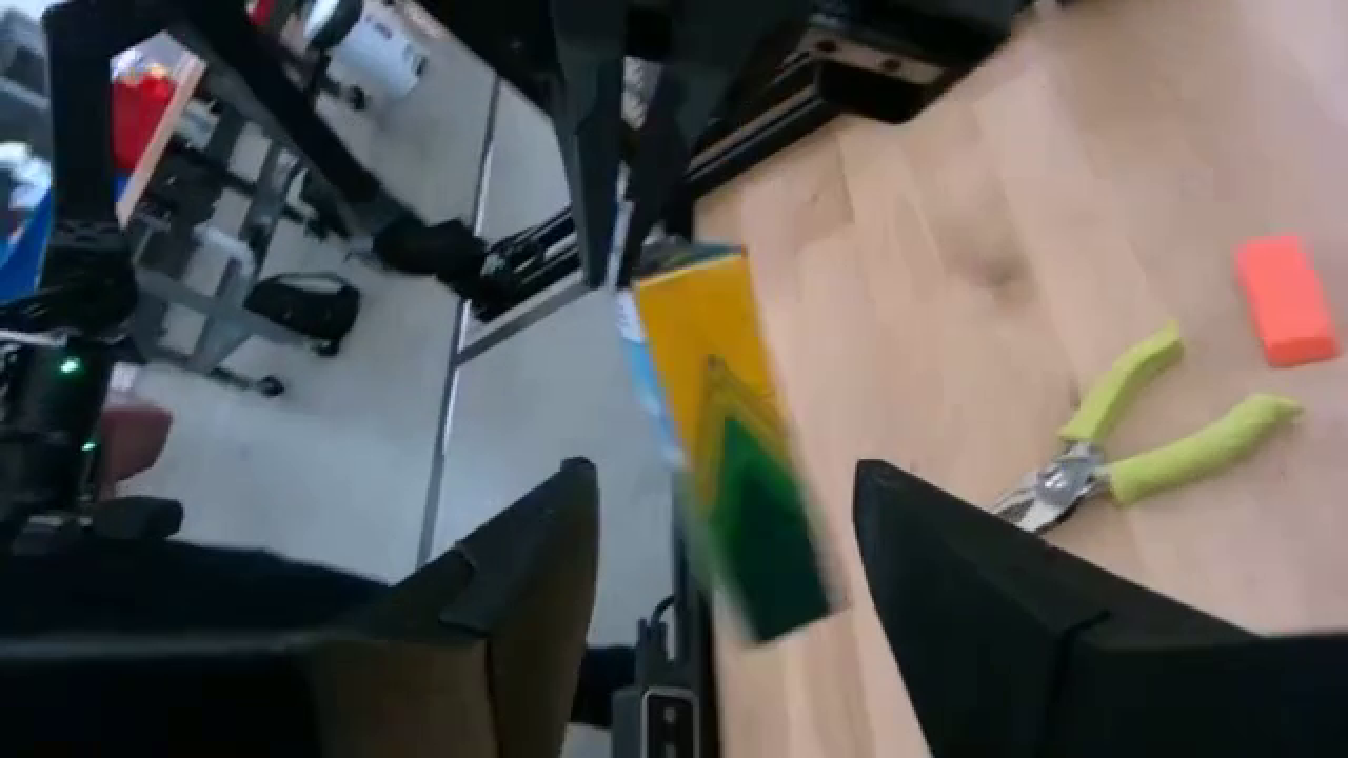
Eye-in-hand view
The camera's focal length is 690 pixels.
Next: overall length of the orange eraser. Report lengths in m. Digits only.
0.058
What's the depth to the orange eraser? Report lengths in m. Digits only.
0.294
